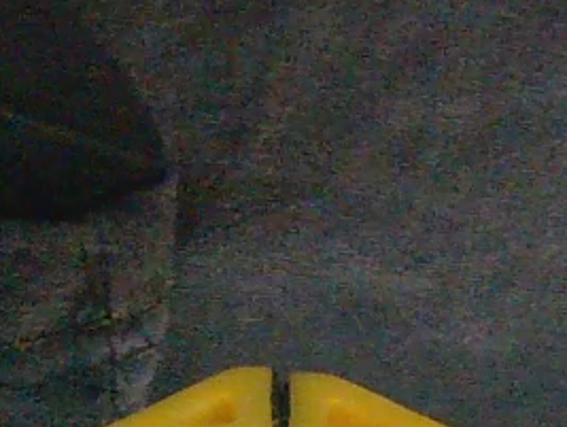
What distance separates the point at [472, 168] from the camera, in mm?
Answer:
Roughly 117 mm from the viewpoint.
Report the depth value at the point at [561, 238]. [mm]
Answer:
I'd say 125 mm.
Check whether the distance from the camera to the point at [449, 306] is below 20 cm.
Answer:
yes
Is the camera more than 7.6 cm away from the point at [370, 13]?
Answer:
yes
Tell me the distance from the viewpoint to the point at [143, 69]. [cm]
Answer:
The camera is 10.2 cm from the point at [143, 69].
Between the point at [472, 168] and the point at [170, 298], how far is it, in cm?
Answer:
Around 4.5 cm, point to point.
